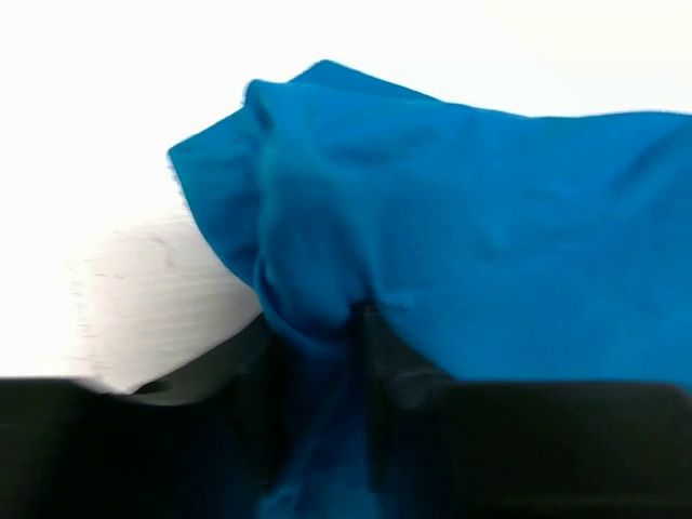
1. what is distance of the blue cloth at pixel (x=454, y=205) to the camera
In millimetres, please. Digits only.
137
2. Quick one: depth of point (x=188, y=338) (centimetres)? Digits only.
14.7
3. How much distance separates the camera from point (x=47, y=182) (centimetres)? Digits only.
13.3
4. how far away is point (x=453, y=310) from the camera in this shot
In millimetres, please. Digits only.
142
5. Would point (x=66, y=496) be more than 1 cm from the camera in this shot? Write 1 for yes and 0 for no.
1
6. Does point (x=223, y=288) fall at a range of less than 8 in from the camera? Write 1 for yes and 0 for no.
1
